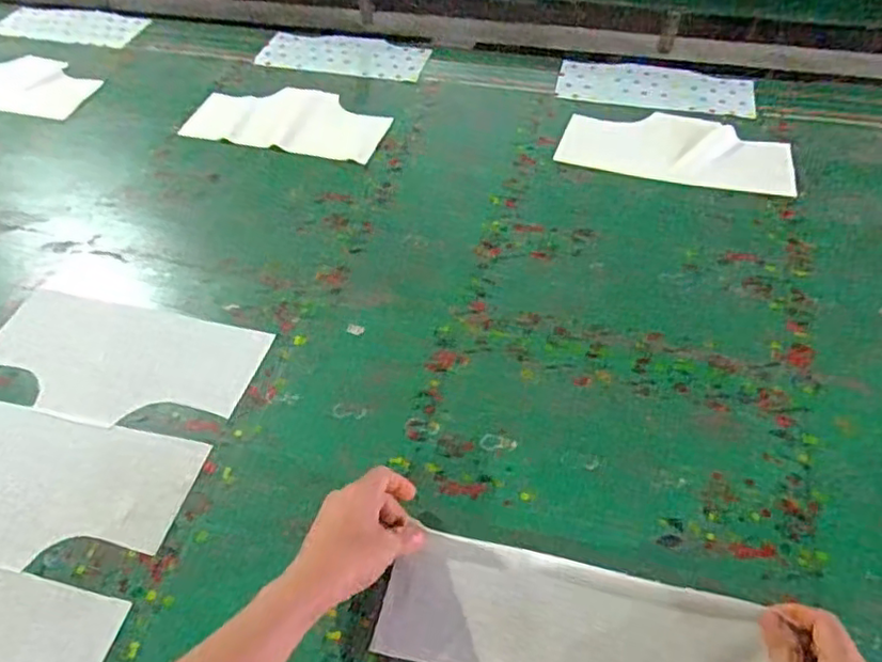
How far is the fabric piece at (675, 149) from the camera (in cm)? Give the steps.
Edges: (563, 132), (794, 167)
Physical size: about 32.0 cm
Size in the image = sqrt((794 - 563)^2 + (167 - 132)^2) = 234 px
Focal length: about 670 px
Depth = focal length * physical size / size in the image = 670 * 32.0 / 234 = 91.6 cm
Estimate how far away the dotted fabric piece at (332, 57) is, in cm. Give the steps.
Edges: (264, 47), (425, 65)
Physical size: about 27.7 cm
Size in the image = sqrt((425 - 264)^2 + (65 - 47)^2) = 162 px
Depth = focal length * physical size / size in the image = 670 * 27.7 / 162 = 114.6 cm
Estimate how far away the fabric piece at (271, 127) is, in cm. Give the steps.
Edges: (200, 106), (385, 134)
Physical size: about 28.3 cm
Size in the image = sqrt((385 - 200)^2 + (134 - 106)^2) = 187 px
Depth = focal length * physical size / size in the image = 670 * 28.3 / 187 = 101.4 cm
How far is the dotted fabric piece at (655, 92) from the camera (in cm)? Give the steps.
Edges: (557, 76), (755, 98)
Physical size: about 30.8 cm
Size in the image = sqrt((755 - 557)^2 + (98 - 76)^2) = 199 px
Depth = focal length * physical size / size in the image = 670 * 30.8 / 199 = 103.7 cm
